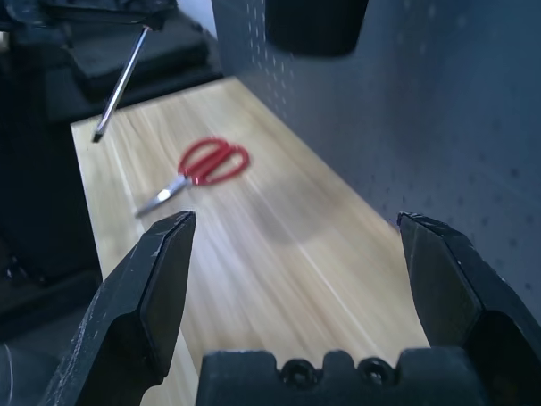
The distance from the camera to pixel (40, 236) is ninety-two centimetres.
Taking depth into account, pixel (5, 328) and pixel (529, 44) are one hundred twenty-four centimetres apart.
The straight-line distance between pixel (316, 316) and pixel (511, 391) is twenty-five centimetres.
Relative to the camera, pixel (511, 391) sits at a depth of seven centimetres.
